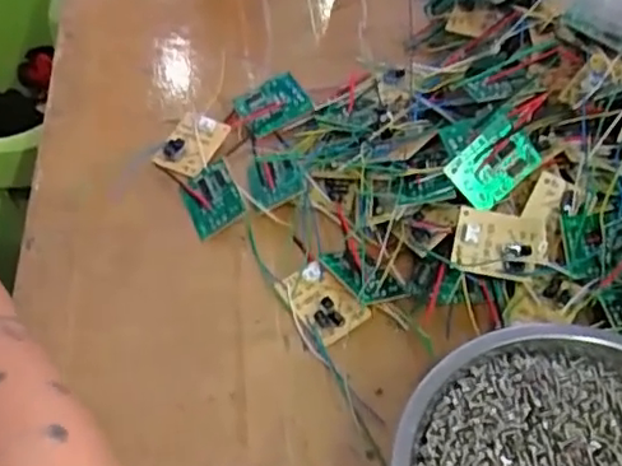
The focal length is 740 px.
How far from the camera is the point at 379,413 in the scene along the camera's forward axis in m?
0.323

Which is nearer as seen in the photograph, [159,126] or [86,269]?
[86,269]

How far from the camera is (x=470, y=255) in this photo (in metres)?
0.341

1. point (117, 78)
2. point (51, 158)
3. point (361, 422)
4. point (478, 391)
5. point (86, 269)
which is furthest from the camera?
point (117, 78)

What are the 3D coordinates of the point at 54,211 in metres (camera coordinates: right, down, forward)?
(-0.131, -0.011, 0.378)

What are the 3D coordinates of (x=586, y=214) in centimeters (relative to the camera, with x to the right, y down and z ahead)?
(13.2, -0.9, 35.4)

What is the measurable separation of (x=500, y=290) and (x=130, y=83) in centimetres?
26.0

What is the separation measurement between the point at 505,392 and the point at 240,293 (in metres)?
0.135

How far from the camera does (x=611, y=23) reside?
375 mm

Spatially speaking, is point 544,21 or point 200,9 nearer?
point 544,21

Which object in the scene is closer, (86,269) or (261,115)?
(86,269)

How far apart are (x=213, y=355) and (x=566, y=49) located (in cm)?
24.5

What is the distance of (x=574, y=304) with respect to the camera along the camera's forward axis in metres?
0.341

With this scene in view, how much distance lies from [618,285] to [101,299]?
0.801 feet

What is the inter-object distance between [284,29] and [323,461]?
0.307 m

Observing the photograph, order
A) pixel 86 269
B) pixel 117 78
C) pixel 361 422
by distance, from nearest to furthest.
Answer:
pixel 361 422 < pixel 86 269 < pixel 117 78

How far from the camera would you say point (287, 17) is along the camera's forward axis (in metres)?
0.512

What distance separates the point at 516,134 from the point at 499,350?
0.110 m

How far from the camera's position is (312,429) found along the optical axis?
1.033 ft

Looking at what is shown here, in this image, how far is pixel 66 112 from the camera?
0.437 meters

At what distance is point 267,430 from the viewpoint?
1.025ft

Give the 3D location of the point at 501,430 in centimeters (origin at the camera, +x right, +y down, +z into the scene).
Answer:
(7.1, 7.4, 27.7)

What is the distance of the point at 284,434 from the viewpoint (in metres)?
0.311
